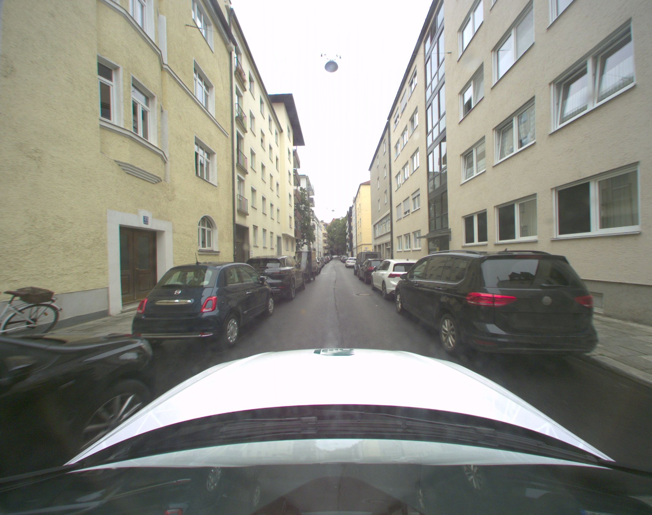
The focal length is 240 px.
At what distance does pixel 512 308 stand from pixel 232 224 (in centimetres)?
1351

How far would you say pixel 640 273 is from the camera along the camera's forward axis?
15.2 ft

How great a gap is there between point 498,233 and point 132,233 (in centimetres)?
1207

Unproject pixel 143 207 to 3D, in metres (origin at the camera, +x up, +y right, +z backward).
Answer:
(1.46, -5.71, -7.44)

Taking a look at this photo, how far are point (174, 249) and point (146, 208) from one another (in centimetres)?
176

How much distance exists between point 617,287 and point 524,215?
3608 mm

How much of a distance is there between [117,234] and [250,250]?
34.2 ft

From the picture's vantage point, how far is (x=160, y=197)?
26.9 ft

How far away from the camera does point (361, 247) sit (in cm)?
5601

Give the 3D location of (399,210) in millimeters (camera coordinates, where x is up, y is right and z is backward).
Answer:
(4025, 6118, -21604)

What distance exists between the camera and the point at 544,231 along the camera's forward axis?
22.0 ft

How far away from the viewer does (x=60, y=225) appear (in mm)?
5168

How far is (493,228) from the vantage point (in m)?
8.85

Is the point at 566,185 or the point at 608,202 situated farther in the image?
the point at 566,185

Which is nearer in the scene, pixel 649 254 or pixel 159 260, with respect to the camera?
pixel 649 254

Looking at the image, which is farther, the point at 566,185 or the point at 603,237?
the point at 566,185

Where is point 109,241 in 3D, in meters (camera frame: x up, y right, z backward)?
(0.36, -5.66, -6.26)

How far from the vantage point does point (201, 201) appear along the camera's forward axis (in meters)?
10.8

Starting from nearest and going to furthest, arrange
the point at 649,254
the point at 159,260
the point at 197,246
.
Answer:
the point at 649,254 → the point at 159,260 → the point at 197,246

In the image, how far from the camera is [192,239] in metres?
9.94

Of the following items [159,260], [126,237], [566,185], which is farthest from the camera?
[159,260]

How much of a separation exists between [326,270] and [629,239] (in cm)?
2436

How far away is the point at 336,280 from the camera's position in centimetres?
1554
